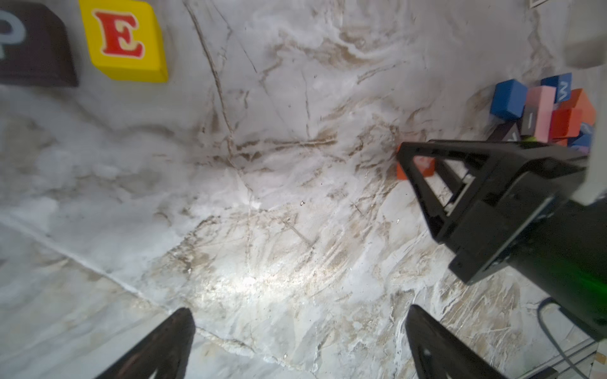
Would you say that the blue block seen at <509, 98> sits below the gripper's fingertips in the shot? No.
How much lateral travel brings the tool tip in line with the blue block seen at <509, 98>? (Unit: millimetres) With respect to the gripper tips, the lateral displacement of the blue block seen at <509, 98> is 213 millimeters to the right.
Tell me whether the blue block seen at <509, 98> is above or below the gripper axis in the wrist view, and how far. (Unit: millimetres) For the arm to point straight at the blue block seen at <509, 98>, its up/down shift in the gripper's own frame is 74 millimeters up.
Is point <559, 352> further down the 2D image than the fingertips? Yes.
